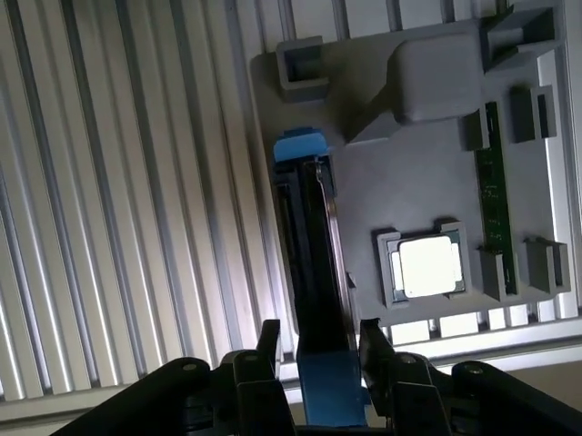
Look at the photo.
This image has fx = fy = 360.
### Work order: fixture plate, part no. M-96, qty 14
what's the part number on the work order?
The part number is M-96.

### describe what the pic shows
A black gripper reaches over a grey plastic fixture holding a shiny square chip and a thin green board, with a ribbed surface on the left.

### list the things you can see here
grey fixture, square chip, green circuit board, black and blue part, ribbed surface, gripper

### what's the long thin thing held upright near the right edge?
a narrow green circuit board

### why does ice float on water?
Ice is less dense than liquid water, so it floats.

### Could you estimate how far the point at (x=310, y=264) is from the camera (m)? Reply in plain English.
In this image, the depth of the point at (x=310, y=264) is roughly 0.124 m.

